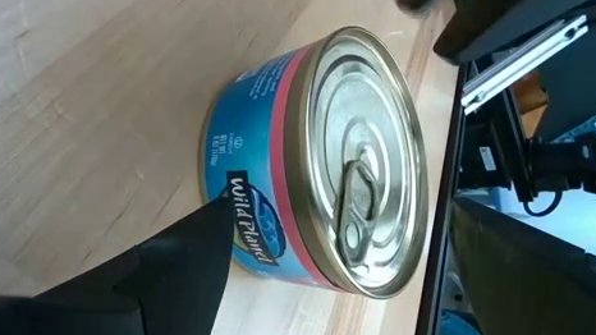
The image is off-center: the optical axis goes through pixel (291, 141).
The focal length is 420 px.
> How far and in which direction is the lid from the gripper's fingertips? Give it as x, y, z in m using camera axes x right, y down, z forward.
[0.013, -0.018, 0.021]
